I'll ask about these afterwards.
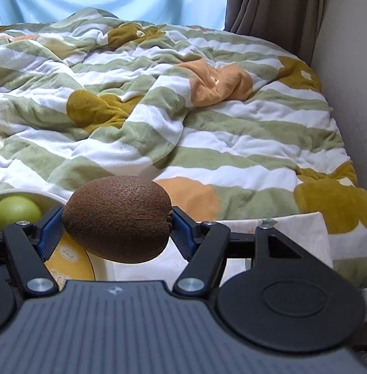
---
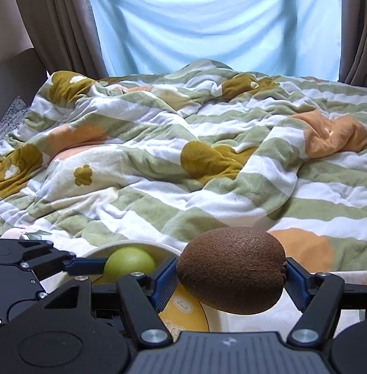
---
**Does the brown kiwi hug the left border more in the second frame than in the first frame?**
No

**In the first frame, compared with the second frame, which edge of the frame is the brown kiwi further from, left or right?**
Right

